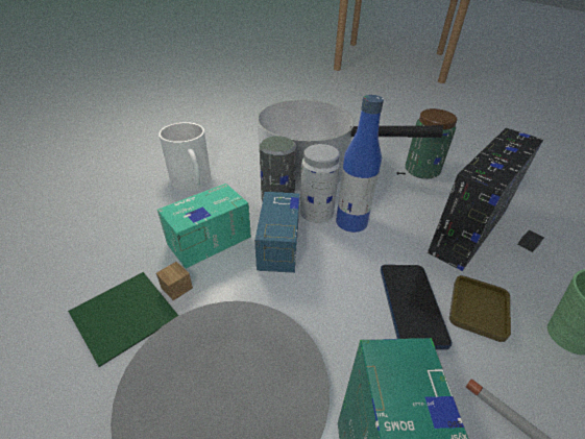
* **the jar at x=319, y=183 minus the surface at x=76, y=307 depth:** 96 mm
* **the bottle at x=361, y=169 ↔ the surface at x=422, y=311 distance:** 229 mm
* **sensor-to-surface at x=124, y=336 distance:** 462 mm
